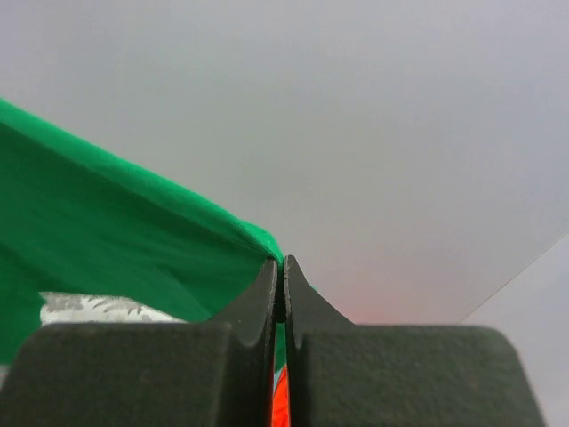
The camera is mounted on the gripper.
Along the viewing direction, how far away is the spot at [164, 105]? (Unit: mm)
677
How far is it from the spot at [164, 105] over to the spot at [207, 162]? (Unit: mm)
136
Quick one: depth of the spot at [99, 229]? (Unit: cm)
16.5
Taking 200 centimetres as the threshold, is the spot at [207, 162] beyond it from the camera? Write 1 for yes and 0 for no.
0
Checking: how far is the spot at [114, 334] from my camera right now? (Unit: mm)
34
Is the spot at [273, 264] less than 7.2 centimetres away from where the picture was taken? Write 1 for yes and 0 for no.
0
